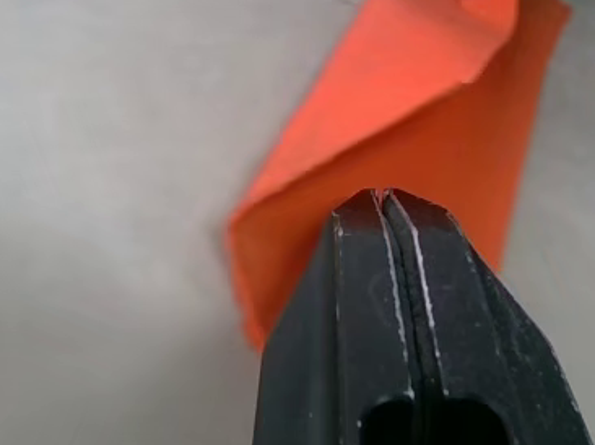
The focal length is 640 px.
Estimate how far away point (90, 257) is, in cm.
9.3
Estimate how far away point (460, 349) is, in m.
0.062
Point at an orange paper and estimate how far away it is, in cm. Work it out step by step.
Pixel: (420, 106)
Endpoints: (306, 100), (506, 223)
Size in the image = sqrt((506 - 306)^2 + (223 - 100)^2) = 235 px
Real size ≈ 4.2 cm
Distance = focal length * real size / size in the image = 640 * 4.2 / 235 = 11.4 cm
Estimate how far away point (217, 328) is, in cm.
9.0
